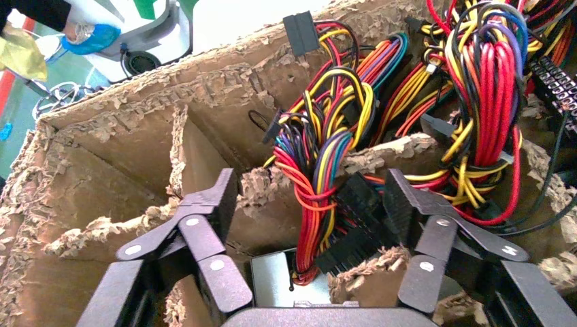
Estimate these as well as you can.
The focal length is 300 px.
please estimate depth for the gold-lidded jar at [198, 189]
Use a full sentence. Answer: This photo doesn't show any gold-lidded jar.
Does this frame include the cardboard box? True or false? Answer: True
